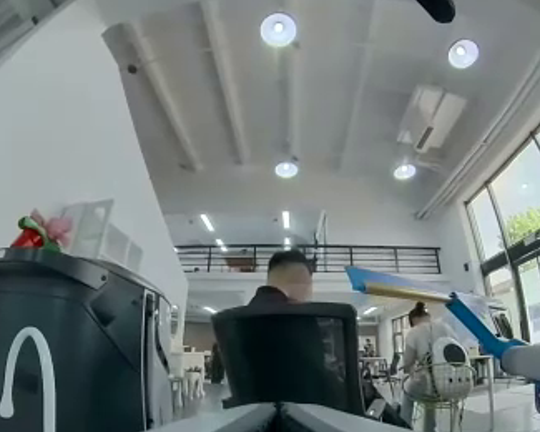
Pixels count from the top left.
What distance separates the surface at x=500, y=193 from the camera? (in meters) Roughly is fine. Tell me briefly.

The surface at x=500, y=193 has a depth from the camera of 4.81 m.

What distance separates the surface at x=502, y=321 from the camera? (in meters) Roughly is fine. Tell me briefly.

The surface at x=502, y=321 has a depth from the camera of 3.70 m.

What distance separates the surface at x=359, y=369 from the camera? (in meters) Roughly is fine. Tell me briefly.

The surface at x=359, y=369 has a depth from the camera of 0.59 m.

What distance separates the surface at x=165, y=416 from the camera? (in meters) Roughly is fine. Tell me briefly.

The surface at x=165, y=416 has a depth from the camera of 0.72 m.

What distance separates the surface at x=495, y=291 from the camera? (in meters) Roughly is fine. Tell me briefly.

The surface at x=495, y=291 has a depth from the camera of 4.52 m.

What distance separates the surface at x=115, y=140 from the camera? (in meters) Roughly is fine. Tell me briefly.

The surface at x=115, y=140 has a depth from the camera of 2.67 m.

